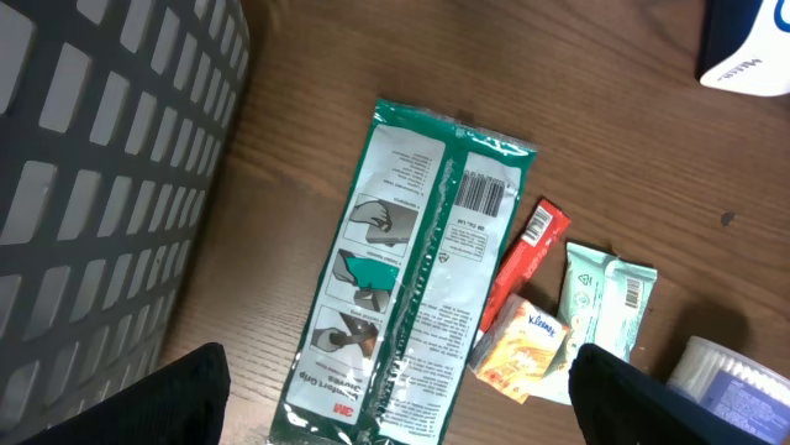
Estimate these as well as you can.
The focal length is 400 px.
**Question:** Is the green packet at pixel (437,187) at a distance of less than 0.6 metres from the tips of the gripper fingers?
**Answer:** Yep.

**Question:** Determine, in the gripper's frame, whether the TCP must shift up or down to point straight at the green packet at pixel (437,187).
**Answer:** Down.

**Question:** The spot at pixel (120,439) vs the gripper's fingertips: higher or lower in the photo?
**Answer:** Lower.

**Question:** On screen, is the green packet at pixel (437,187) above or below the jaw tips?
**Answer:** Above.

